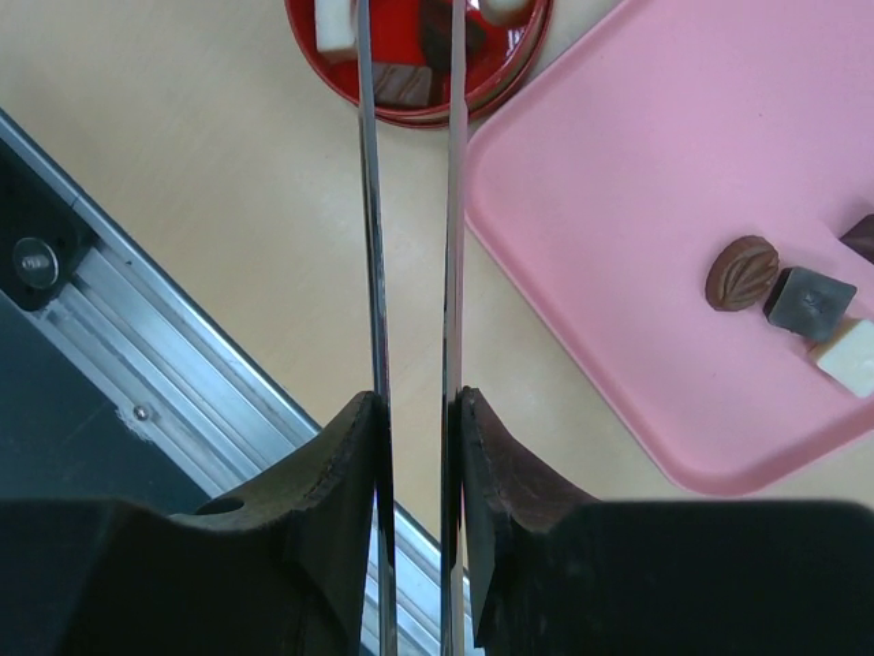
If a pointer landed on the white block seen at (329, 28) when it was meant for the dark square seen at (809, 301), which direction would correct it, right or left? Right
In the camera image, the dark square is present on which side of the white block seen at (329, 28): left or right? Right
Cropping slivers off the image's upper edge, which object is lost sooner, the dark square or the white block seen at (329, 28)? The white block
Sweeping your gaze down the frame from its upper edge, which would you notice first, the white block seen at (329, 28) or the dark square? The white block
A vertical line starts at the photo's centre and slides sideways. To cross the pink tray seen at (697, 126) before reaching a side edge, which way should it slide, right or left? Right
